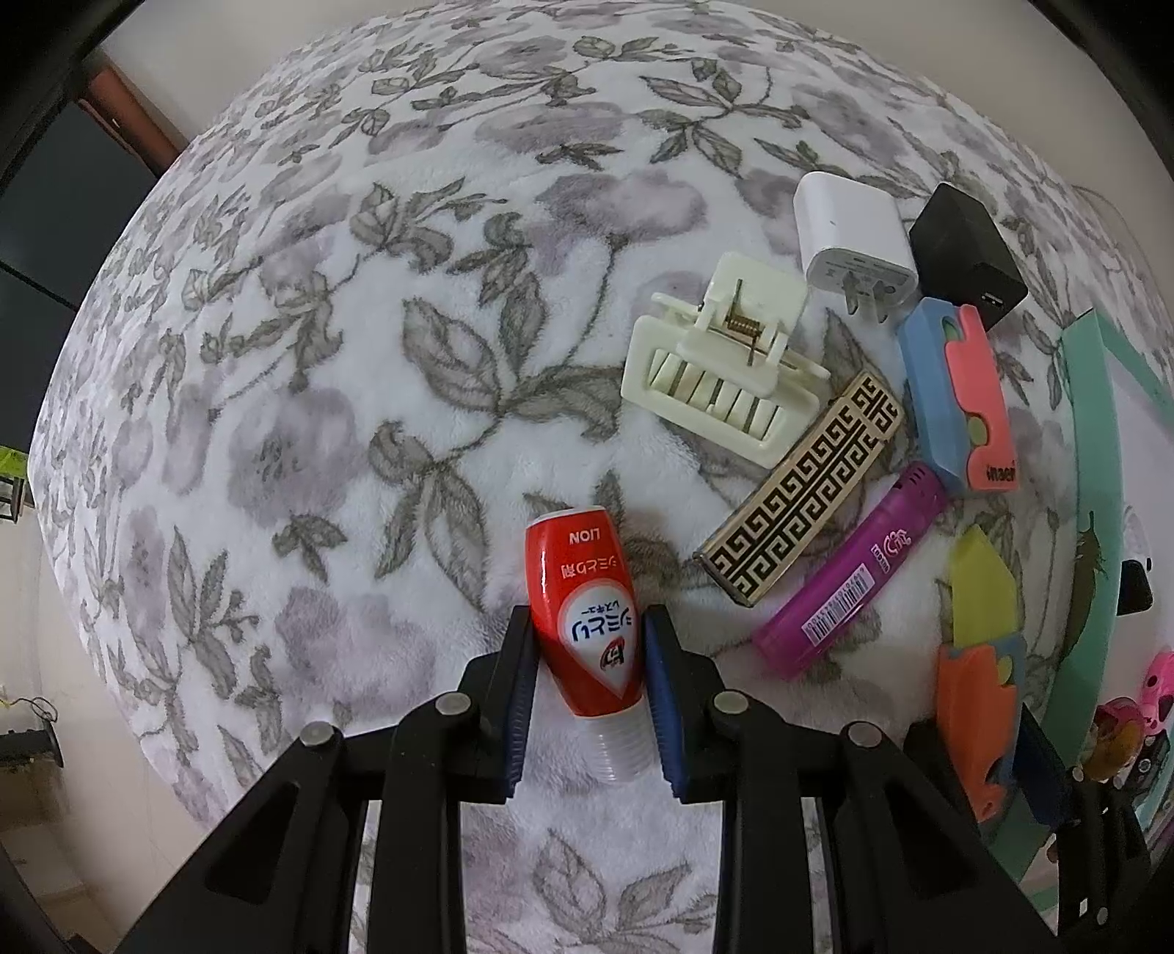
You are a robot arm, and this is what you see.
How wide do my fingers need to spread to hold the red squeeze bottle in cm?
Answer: 2.4
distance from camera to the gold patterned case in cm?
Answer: 10.8
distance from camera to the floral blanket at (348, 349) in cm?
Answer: 14.5
